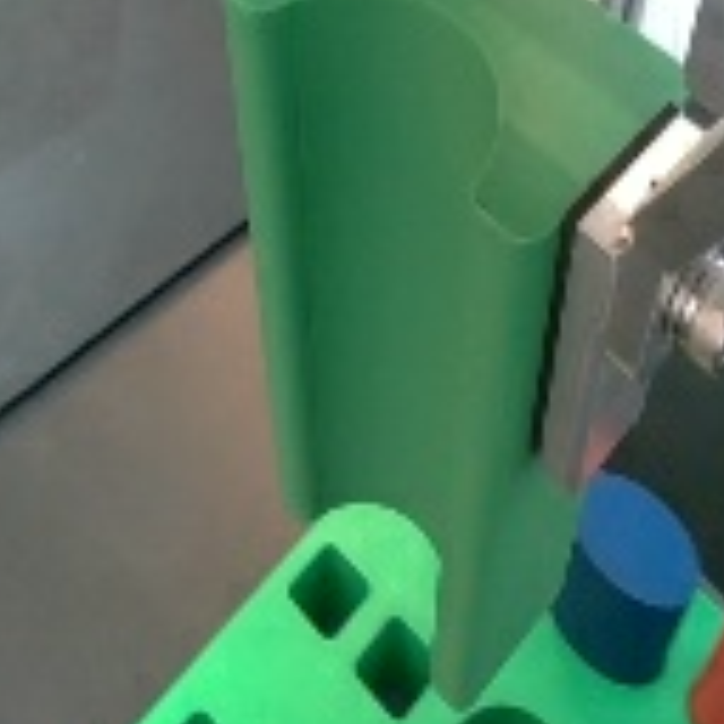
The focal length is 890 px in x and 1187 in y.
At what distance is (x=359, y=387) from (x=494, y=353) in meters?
0.065

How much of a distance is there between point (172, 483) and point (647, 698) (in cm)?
24.7

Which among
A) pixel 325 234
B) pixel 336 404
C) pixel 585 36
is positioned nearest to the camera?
pixel 585 36

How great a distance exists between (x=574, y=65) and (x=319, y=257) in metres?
0.058

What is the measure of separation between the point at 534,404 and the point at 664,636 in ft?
0.765

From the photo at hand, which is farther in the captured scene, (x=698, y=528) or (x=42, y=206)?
(x=42, y=206)

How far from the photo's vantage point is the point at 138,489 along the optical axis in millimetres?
456

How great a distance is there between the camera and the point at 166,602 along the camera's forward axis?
425 mm

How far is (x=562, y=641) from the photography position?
36.0cm

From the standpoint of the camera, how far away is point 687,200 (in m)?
0.101

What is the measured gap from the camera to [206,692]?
35.0cm

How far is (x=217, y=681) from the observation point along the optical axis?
1.157ft

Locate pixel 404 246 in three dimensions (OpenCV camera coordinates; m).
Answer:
(0.007, -0.015, 0.152)

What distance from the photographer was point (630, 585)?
318mm

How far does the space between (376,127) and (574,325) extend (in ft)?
0.153

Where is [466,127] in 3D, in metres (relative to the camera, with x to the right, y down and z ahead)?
(0.015, -0.025, 0.130)

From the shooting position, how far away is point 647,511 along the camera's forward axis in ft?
1.096

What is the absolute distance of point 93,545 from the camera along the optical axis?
440mm

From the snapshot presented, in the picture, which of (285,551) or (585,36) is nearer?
(585,36)

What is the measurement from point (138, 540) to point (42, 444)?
2.86 inches

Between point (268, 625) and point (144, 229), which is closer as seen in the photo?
point (268, 625)

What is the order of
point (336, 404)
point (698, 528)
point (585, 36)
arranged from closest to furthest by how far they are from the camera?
point (585, 36) → point (336, 404) → point (698, 528)

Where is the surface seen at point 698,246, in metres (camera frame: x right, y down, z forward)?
(0.040, -0.010, 0.104)
